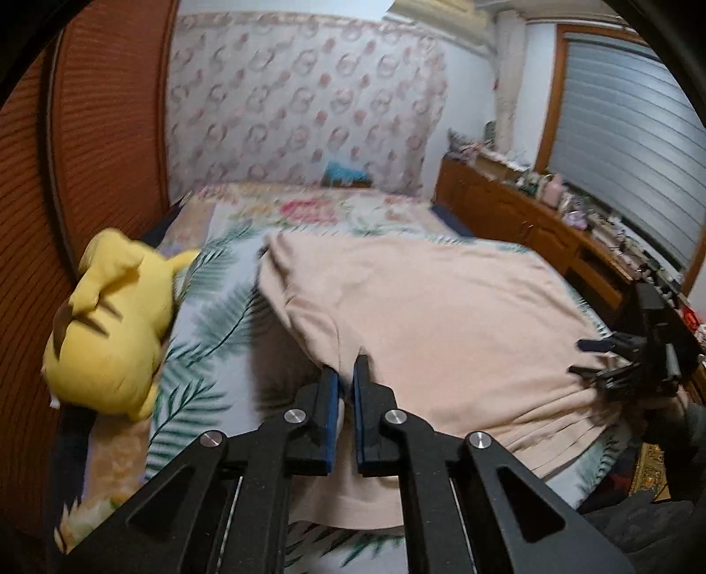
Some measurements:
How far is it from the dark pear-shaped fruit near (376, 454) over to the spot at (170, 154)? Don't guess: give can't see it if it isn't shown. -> can't see it
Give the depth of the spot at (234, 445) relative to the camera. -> 6.8 centimeters.
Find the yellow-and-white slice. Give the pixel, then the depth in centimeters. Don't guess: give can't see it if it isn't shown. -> can't see it
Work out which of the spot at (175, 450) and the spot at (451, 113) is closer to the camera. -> The spot at (175, 450).
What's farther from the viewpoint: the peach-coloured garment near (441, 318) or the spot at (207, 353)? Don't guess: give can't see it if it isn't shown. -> The peach-coloured garment near (441, 318).
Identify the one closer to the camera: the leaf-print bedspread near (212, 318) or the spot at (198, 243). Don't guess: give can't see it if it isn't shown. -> The leaf-print bedspread near (212, 318).
